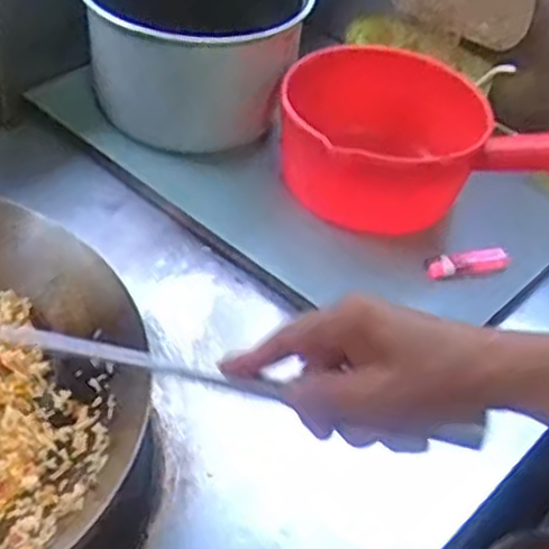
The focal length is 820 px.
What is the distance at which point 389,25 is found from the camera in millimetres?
958

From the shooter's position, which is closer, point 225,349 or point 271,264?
point 225,349

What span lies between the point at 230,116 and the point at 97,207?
0.154 m

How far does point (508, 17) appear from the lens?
0.880m

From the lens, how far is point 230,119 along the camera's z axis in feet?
2.577

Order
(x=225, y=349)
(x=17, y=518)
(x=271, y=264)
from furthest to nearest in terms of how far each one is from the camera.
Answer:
(x=271, y=264)
(x=225, y=349)
(x=17, y=518)

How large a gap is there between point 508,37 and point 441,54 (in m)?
0.072

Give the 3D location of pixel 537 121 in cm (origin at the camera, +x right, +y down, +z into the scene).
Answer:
(29.4, -17.1, 94.9)

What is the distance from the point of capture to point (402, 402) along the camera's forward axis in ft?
1.283

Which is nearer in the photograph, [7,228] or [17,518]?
[17,518]

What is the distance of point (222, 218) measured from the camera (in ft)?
2.518

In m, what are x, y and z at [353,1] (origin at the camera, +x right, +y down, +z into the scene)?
(0.090, -0.319, 0.981)

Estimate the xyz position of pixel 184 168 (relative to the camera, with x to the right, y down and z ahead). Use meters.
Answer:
(-0.089, -0.102, 0.797)

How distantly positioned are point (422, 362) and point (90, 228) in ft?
1.529

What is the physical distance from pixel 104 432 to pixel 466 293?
1.199ft

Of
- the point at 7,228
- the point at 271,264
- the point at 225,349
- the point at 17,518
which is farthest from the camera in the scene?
the point at 271,264

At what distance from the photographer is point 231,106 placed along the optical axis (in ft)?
2.547

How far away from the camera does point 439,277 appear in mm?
738

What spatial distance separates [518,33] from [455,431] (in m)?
0.610

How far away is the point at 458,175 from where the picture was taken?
0.743m

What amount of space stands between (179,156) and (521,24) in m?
0.384

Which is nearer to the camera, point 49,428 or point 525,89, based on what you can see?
point 49,428

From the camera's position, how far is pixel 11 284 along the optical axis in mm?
614
